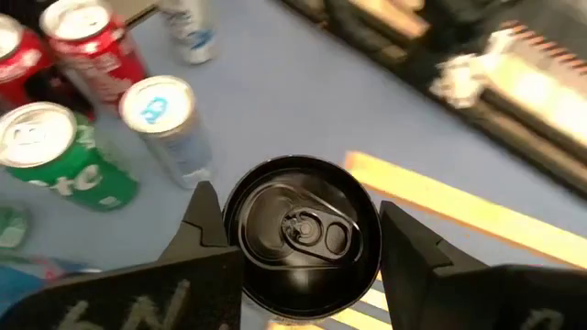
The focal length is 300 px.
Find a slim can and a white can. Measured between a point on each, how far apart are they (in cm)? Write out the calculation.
Slim can: at (90, 40), depth ~ 27.6 cm
White can: at (193, 42), depth ~ 38.1 cm
Offset in the image plane ~ 7.3 cm
Depth offset = 38.1 - 27.6 = 10.5 cm
Straight-line distance = sqrt(offset in the image plane**2 + depth offset**2) = sqrt(7.3**2 + 10.5**2) = 12.8 cm
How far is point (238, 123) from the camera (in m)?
0.395
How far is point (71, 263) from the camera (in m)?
0.299
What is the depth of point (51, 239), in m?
0.306
